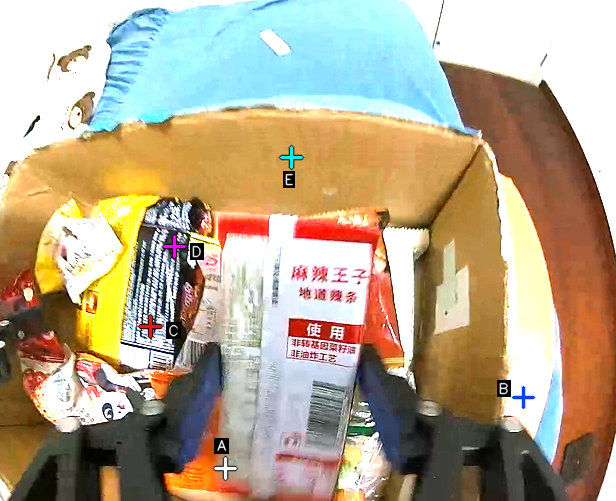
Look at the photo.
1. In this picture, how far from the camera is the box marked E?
I'd estimate 154 mm.
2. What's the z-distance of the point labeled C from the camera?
Roughly 174 mm from the viewpoint.
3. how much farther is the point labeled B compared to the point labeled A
29 mm.
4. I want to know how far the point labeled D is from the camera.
189 mm or so.
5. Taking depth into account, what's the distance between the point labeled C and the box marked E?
They're about 139 mm apart.
